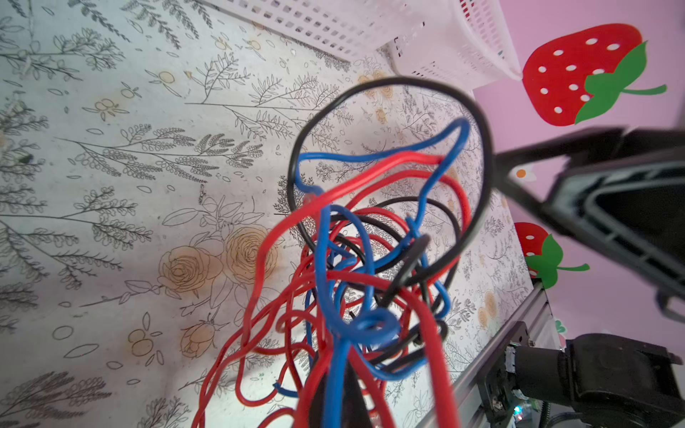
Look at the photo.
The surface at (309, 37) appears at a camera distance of 23.6 centimeters.
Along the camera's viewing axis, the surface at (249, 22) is 21.5 centimeters out.
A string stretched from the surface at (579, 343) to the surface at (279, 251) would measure 38.9 centimeters.
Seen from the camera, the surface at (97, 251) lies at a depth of 12.4 centimeters.
